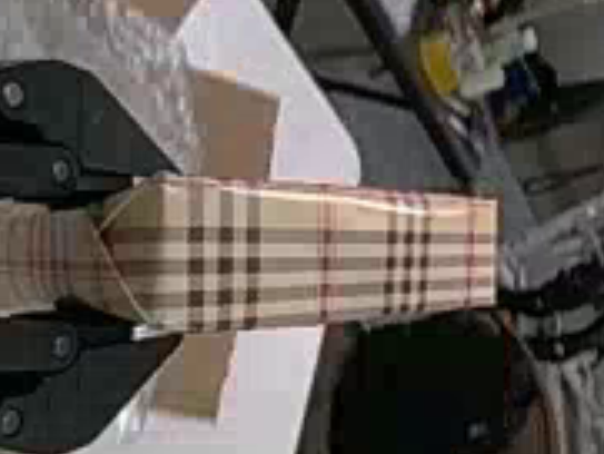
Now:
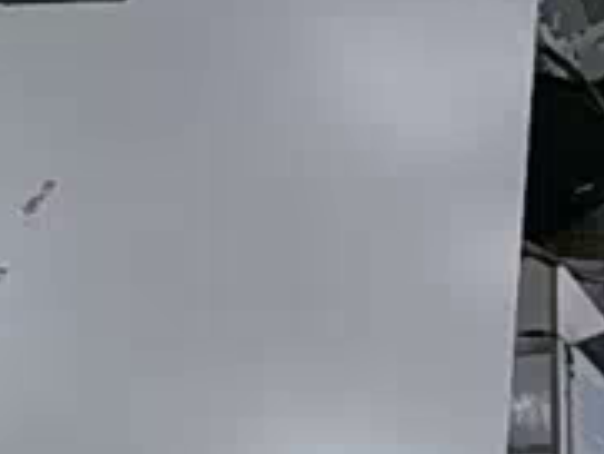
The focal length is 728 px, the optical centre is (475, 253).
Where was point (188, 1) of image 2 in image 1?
out of view
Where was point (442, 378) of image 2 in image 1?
out of view
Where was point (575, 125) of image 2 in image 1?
[470, 355]
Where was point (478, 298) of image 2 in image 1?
out of view
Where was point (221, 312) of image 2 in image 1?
out of view
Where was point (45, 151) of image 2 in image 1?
out of view
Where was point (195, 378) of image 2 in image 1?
out of view
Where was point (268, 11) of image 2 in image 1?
out of view
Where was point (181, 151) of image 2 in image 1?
out of view
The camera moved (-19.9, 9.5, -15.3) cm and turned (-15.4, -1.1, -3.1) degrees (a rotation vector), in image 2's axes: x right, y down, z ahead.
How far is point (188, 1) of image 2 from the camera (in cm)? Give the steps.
Match in image 1: out of view, so can't triangulate
Estimated depth ≈ 33.1 cm
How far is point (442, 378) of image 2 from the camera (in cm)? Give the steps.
Match in image 1: out of view, so can't triangulate
Estimated depth ≈ 53.3 cm
